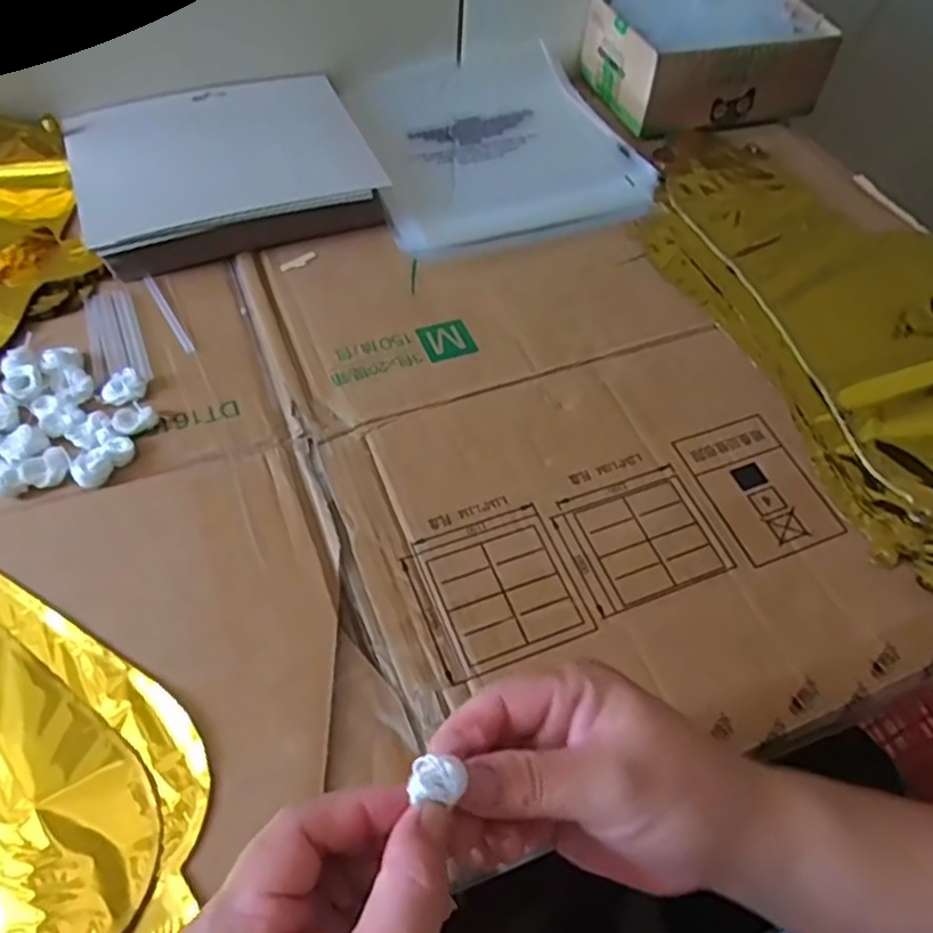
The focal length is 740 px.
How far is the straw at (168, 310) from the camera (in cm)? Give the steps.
Opposite edges: (145, 277), (193, 353)
Physical size ≈ 5.9 cm
Apparent size = sqrt((193 - 145)^2 + (353 - 277)^2) = 90 px
Depth = focal length * physical size / apparent size = 740 * 5.9 / 90 = 48.5 cm
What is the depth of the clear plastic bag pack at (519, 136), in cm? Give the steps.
Opposite edges: (389, 225), (656, 168)
Physical size ≈ 22.3 cm
Apparent size = sqrt((656 - 389)^2 + (225 - 168)^2) = 273 px
Depth = focal length * physical size / apparent size = 740 * 22.3 / 273 = 60.4 cm
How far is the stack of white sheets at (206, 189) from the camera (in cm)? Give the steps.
Opposite edges: (77, 215), (369, 147)
Physical size ≈ 22.2 cm
Apparent size = sqrt((369 - 77)^2 + (215 - 147)^2) = 300 px
Depth = focal length * physical size / apparent size = 740 * 22.2 / 300 = 54.8 cm
